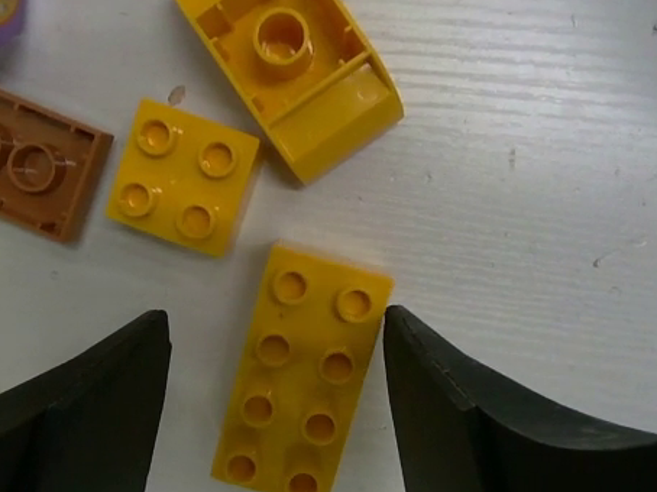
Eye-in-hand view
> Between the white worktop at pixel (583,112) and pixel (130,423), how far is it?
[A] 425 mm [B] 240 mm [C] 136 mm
[C]
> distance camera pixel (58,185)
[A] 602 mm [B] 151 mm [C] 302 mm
[B]
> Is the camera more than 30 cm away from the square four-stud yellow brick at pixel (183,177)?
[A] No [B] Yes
[A]
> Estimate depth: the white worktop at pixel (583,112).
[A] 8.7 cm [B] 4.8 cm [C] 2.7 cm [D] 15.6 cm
[D]
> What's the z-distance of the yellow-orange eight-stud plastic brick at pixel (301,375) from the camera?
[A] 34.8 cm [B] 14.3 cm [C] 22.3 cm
[B]
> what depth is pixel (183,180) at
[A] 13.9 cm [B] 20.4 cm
[A]
